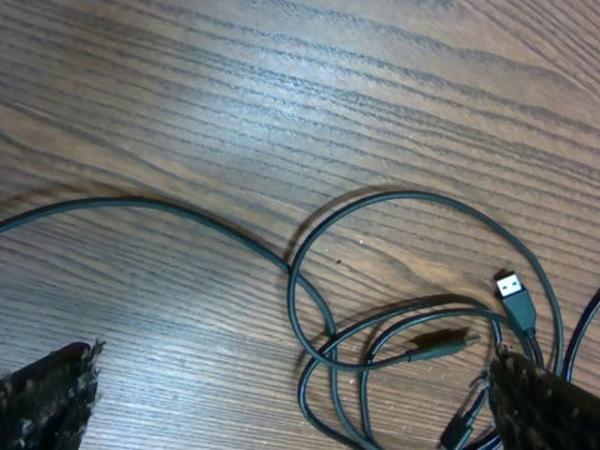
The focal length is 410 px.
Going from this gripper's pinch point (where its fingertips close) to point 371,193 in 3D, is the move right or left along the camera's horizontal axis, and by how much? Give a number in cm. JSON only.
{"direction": "right", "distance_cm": 3.8}

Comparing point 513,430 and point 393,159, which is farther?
point 393,159

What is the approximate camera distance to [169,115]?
17.0 centimetres

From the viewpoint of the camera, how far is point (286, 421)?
0.772 ft

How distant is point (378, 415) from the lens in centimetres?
25.4

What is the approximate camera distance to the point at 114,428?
20.6cm

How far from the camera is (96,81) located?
0.523 feet

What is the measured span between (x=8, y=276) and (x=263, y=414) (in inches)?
5.76

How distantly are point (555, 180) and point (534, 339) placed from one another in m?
0.106

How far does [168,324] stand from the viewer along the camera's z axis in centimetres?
19.7

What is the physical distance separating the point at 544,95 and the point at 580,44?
3.2cm

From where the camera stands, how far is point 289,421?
23.6 cm

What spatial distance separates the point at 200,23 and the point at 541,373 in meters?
0.165

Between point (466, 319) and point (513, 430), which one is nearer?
point (513, 430)

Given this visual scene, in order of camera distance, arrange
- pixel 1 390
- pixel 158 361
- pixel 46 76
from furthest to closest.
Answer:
pixel 158 361 > pixel 46 76 > pixel 1 390

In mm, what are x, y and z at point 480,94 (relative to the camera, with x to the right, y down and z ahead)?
(93, -67, 208)

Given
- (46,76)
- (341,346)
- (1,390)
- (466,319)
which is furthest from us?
(466,319)

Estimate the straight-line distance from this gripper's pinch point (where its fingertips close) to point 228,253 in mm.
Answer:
107

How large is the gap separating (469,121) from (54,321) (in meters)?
0.224

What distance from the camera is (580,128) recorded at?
0.232m

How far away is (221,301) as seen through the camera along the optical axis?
202 mm

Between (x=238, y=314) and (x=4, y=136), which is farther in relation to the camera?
(x=238, y=314)

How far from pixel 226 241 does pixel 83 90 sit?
3.41 inches

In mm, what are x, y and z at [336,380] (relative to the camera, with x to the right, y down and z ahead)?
(21, 89, 231)

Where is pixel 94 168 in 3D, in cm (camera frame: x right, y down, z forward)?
(-8.6, -2.4, 16.8)

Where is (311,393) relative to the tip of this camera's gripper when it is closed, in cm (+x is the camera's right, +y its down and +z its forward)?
(0.8, 6.3, 13.9)

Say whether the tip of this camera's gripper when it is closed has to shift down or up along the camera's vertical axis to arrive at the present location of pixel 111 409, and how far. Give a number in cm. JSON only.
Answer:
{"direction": "down", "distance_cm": 5.9}
